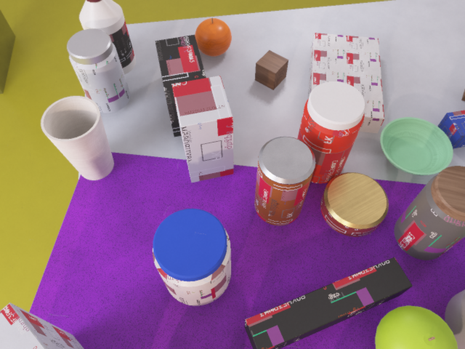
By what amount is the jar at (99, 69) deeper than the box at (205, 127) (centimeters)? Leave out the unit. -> 8.6
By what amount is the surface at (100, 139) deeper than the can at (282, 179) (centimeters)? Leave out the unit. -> 7.9
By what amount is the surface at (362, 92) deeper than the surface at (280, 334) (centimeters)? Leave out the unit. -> 19.3
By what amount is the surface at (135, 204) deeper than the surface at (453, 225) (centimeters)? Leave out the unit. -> 13.9
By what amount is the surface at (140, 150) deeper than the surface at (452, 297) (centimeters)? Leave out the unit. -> 11.9
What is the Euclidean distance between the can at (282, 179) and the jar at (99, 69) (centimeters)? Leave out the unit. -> 31.5
